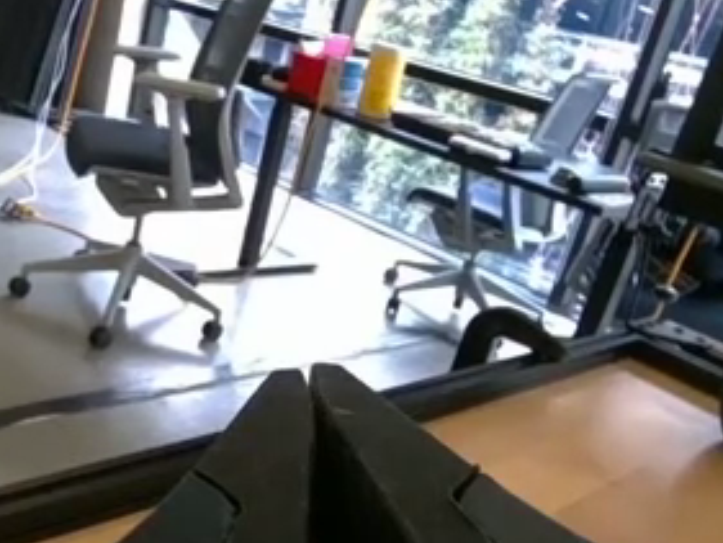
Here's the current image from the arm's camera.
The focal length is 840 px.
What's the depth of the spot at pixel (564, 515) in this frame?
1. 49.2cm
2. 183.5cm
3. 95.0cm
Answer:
1
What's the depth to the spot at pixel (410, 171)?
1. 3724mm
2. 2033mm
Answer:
1
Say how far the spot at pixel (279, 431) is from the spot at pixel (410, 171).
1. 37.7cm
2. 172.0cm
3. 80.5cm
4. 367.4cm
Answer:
4
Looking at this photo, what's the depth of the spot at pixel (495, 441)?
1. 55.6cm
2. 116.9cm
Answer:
1
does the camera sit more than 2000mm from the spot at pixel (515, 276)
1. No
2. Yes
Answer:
2
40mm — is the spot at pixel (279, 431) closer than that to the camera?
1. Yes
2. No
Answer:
2
